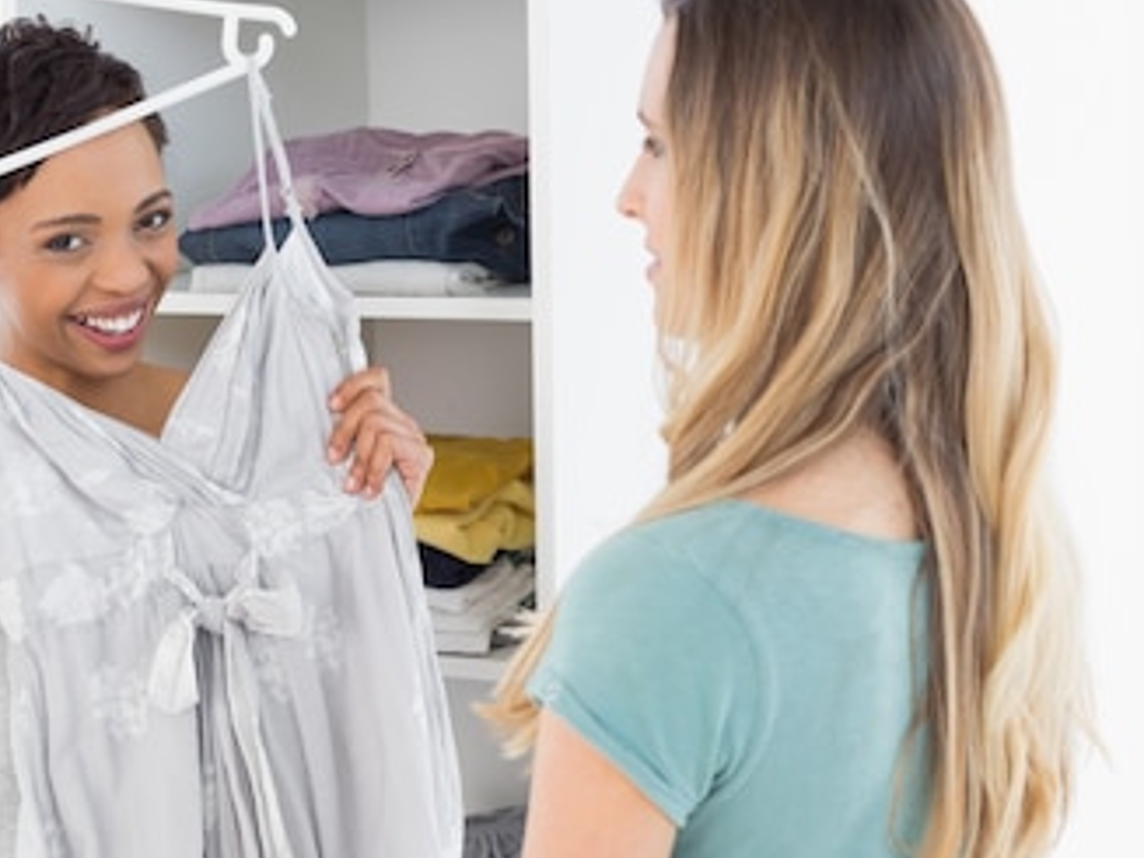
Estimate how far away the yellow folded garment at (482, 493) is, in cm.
222.4
